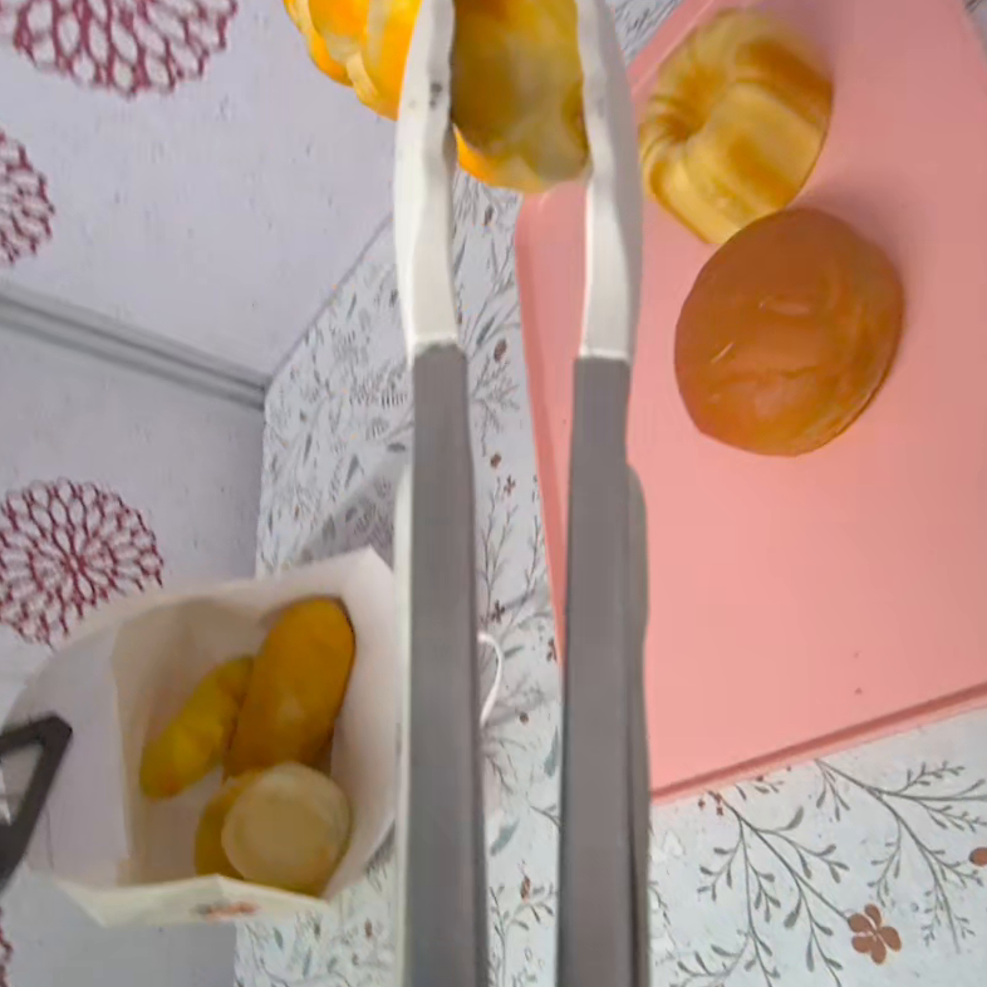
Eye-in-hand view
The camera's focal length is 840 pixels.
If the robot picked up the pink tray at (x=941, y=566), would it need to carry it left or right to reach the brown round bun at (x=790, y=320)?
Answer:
left
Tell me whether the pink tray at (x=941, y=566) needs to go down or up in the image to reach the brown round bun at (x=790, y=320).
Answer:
up
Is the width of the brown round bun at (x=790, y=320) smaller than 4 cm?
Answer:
no
